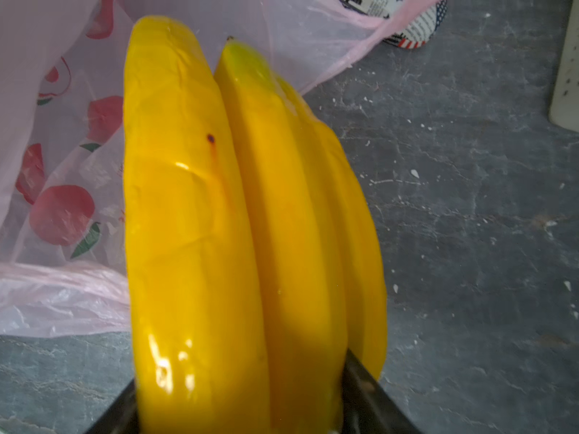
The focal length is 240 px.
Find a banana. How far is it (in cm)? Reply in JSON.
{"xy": [198, 327], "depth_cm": 5.2}
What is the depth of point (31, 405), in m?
0.227
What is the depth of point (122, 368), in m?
0.226
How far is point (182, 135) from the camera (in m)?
0.065
